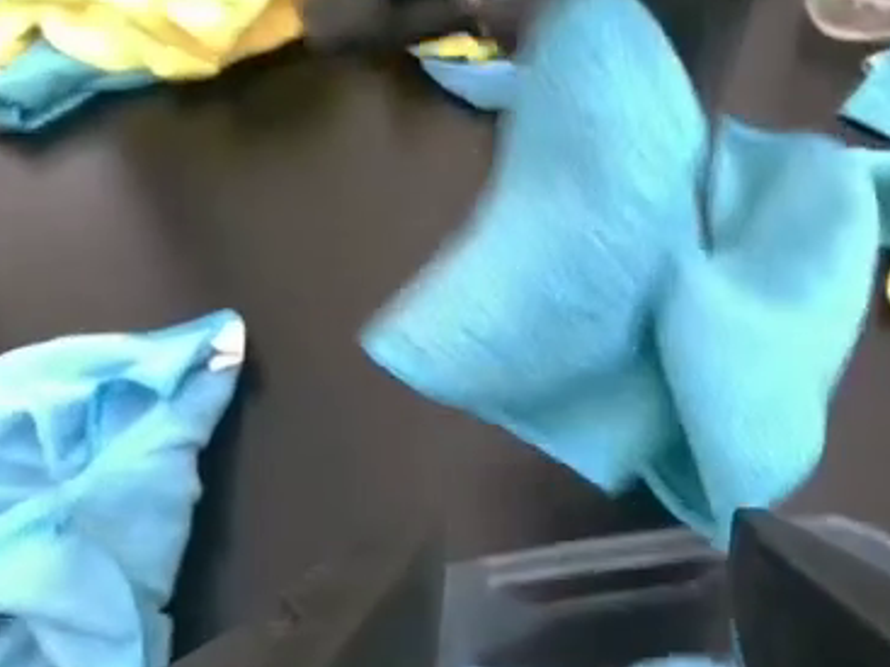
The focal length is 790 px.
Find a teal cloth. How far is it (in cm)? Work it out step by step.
Location: (44, 83)
Edge pixels: (40, 41), (70, 112)
Size in pixels = √((70 - 40)² + (112 - 41)²) = 77 px
Actual size ≈ 5.0 cm
Depth = focal length × actual size / size in pixels = 790 × 5.0 / 77 = 51.3 cm
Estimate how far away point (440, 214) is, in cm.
44.4
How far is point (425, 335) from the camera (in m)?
0.203
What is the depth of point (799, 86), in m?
0.479
